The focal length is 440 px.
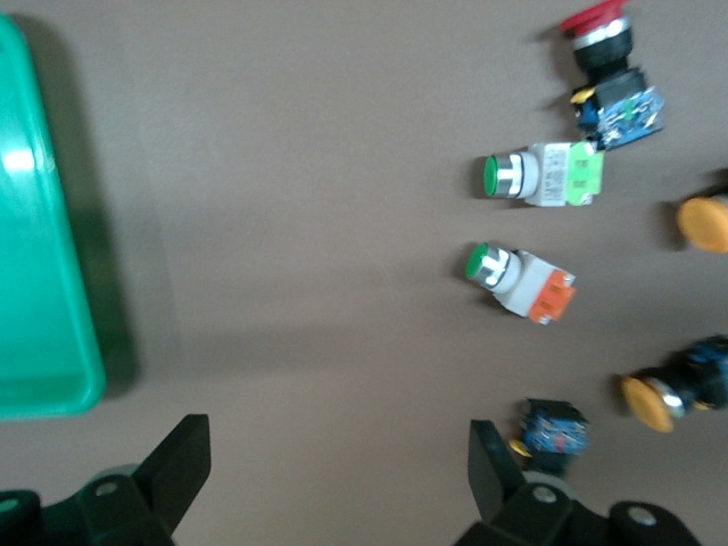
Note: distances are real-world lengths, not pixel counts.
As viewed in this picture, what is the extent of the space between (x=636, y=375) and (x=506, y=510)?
0.902ft

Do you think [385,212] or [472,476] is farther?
[385,212]

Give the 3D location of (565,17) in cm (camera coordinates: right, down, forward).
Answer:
(11.8, -15.5, 26.0)

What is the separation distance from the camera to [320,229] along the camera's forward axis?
0.290m

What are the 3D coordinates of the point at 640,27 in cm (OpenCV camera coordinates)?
(16.4, -15.0, 26.2)

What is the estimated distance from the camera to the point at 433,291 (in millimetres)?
302

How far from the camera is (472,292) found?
0.302 meters

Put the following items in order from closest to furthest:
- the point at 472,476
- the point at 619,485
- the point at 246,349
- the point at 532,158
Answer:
the point at 472,476 < the point at 532,158 < the point at 246,349 < the point at 619,485

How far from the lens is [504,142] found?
278 mm

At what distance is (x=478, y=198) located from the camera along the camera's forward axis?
0.940ft

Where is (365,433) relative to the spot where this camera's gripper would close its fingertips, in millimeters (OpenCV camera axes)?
(9, 54, 165)

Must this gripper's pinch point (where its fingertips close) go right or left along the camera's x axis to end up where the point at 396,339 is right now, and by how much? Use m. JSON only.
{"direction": "right", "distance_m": 0.031}

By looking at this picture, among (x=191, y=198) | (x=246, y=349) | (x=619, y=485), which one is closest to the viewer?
(x=191, y=198)

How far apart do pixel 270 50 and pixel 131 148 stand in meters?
0.107

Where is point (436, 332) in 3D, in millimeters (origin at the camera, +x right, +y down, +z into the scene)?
(48, 38, 309)

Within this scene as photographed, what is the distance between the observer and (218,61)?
264mm

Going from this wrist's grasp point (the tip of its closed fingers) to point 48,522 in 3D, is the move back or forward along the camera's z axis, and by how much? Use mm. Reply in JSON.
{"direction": "back", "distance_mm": 66}

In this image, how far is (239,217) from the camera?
0.288m

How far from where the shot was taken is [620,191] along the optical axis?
28.6 centimetres

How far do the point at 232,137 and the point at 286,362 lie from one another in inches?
6.13

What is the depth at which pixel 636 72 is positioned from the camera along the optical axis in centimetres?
24.2

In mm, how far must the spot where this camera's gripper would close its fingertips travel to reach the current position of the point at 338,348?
148

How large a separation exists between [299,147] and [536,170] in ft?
0.473

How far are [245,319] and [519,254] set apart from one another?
19.0cm

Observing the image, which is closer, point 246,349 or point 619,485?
point 246,349

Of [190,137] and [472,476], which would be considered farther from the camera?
[190,137]

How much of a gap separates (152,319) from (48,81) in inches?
6.27
